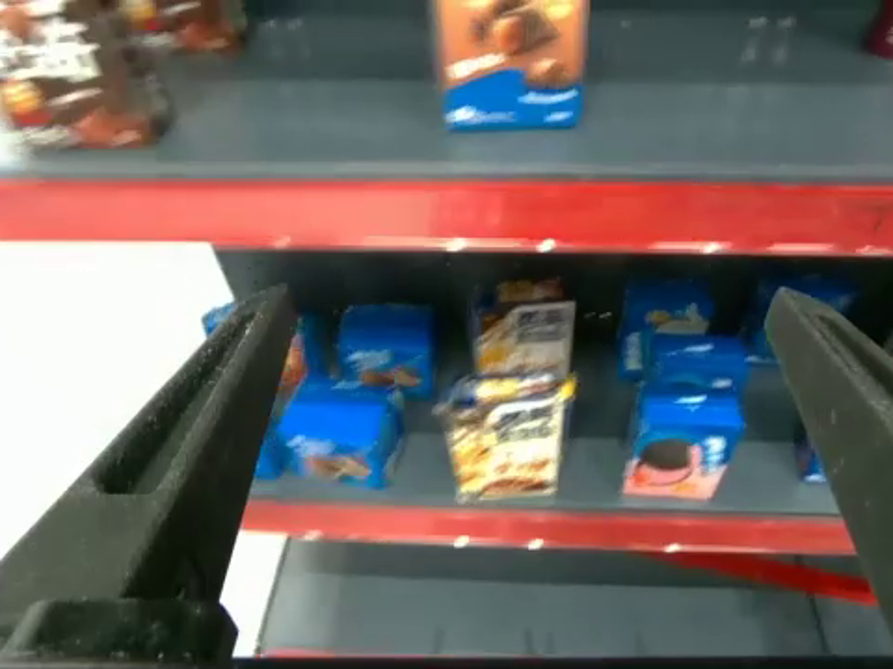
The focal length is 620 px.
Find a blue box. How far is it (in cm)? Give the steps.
Location: (666, 305)
Edges: (620, 330), (706, 330)
Apparent size = 706 - 620 = 86 px
Real size: about 9.3 cm
Distance = focal length * real size / apparent size = 620 * 9.3 / 86 = 67.0 cm
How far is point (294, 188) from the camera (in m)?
0.356
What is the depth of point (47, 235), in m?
0.385
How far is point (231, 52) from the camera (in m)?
0.487
